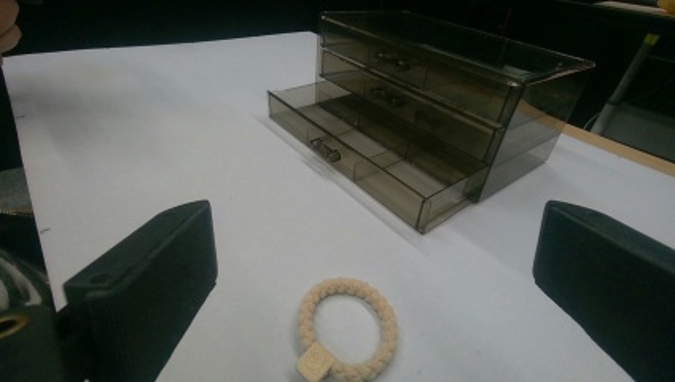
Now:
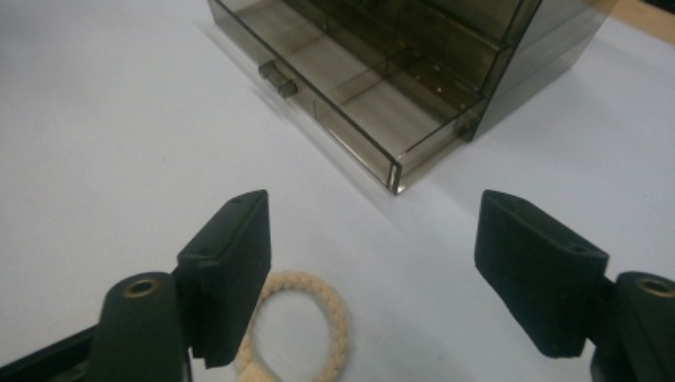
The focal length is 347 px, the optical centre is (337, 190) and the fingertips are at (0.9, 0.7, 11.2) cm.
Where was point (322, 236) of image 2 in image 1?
[365, 258]
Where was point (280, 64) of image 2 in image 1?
[329, 139]
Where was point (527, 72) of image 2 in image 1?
[515, 152]
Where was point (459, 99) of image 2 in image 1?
[467, 167]
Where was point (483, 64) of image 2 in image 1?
[483, 142]
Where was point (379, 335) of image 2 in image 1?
[422, 331]
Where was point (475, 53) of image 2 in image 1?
[476, 134]
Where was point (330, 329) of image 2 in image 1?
[380, 323]
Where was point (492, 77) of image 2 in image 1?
[491, 149]
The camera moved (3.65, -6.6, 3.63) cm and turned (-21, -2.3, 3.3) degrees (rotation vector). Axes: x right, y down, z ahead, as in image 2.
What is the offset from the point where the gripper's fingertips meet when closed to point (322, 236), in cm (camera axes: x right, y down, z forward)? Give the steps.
Same point in image 1: (365, 258)
Lens distortion: small
With the camera's turn undone = (365, 258) rotated by (21, 2.3, -3.3) degrees = (379, 127)
Disparity in y = 127 - 236 = -109 px
Pixels from centre = 127 - 190 = -63 px
Depth = (focal length × move down - pixels from centre × move ahead) / disparity = (347 × (-6.6) - (-63) × 3.63) / (-109) = (-2290.2 - (-228.69)) / (-109) = -2061.51 / (-109) = 18.9 cm
Right of the camera = (x - centre x) × depth / focal length = (322 - 337) × 18.9 / 347 = -0.8 cm
Down from the camera = (y - centre y) × depth / focal length = (236 - 190) × 18.9 / 347 = 2.5 cm
Offset = (right, down, depth) - fingertips = (-0.8, 2.5, 18.9) - (0.9, 0.7, 11.2) = (-1.7, 1.8, 7.7) cm
Is that point where the fingertips would close? no
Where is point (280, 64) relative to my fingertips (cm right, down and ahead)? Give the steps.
Same point in image 1: (329, 139)
Lens distortion: small
With the camera's turn undone = (329, 139) rotated by (21, 2.3, -3.3) degrees = (336, -5)
Disparity in y = -5 - 64 = -69 px
Pixels from centre = -5 - 190 = -195 px
Depth = (focal length × move down - pixels from centre × move ahead) / disparity = (347 × (-6.6) - (-195) × 3.63) / (-69) = (-2290.2 - (-707.85)) / (-69) = -1582.35 / (-69) = 22.9 cm
Right of the camera = (x - centre x) × depth / focal length = (280 - 337) × 22.9 / 347 = -3.8 cm
Down from the camera = (y - centre y) × depth / focal length = (64 - 190) × 22.9 / 347 = -8.3 cm
Offset = (right, down, depth) - fingertips = (-3.8, -8.3, 22.9) - (0.9, 0.7, 11.2) = (-4.7, -9.0, 11.7) cm
Is that point where the fingertips would close? no
